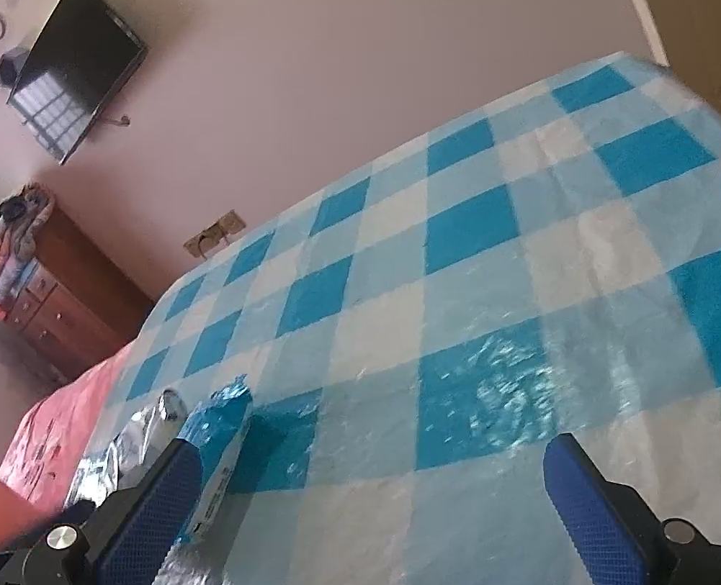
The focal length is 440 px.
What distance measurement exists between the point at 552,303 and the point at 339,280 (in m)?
0.154

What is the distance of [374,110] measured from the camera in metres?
1.329

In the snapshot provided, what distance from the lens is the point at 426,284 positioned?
236 mm

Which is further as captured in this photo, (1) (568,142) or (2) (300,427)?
(1) (568,142)

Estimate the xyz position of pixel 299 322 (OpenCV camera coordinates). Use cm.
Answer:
(-4.0, 2.0, 29.0)

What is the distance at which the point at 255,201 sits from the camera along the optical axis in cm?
165.6

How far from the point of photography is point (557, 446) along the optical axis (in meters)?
0.103

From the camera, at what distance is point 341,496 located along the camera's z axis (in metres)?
0.173

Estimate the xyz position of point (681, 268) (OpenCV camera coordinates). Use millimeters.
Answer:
(127, -12, 143)

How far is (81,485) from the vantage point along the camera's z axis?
1.117 ft

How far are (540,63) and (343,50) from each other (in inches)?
23.03

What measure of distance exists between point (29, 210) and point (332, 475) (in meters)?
2.150

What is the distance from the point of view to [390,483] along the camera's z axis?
0.164 metres

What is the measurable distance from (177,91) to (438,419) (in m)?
1.568

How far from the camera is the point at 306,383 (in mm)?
240

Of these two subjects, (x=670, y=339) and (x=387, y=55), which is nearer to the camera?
(x=670, y=339)

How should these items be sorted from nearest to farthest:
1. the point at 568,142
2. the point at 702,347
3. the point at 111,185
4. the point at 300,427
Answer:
the point at 702,347 → the point at 300,427 → the point at 568,142 → the point at 111,185

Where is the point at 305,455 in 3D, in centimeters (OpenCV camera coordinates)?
(-2.7, 7.8, 20.3)

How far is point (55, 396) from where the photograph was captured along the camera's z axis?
3.774ft

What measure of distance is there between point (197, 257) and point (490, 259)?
1884 mm

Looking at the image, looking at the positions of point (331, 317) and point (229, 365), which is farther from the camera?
point (229, 365)

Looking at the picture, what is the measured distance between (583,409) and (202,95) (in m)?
1.559

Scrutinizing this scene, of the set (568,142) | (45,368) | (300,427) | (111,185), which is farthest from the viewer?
(45,368)
